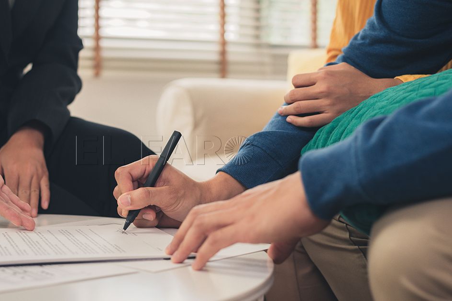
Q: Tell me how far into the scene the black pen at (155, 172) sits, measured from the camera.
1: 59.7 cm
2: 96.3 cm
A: 2
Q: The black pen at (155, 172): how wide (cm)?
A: 1.1 cm
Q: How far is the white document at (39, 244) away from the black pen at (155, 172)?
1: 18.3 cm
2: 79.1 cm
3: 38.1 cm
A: 1
